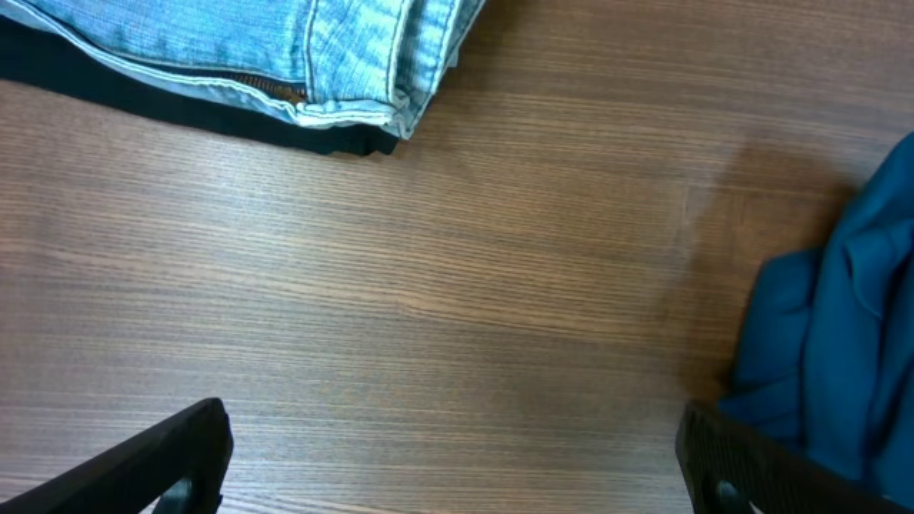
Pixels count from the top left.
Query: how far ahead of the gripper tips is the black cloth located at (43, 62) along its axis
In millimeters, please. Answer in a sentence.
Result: The axial distance from the jaws to the black cloth located at (43, 62) is 189 millimeters.
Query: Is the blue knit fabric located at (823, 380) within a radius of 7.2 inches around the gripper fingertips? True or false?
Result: False.
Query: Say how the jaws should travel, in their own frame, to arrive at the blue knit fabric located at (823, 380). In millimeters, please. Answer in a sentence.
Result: The hand-frame displacement from the fingertips to the blue knit fabric located at (823, 380) is 203 millimeters to the right, 100 millimeters down and 128 millimeters forward.
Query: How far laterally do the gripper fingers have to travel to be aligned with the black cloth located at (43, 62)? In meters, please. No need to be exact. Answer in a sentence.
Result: The lateral move that lines the hand up with the black cloth located at (43, 62) is 0.22 meters to the left.
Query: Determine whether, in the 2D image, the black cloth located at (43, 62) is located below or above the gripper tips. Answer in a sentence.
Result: In the 2D image, the black cloth located at (43, 62) is above the gripper tips.
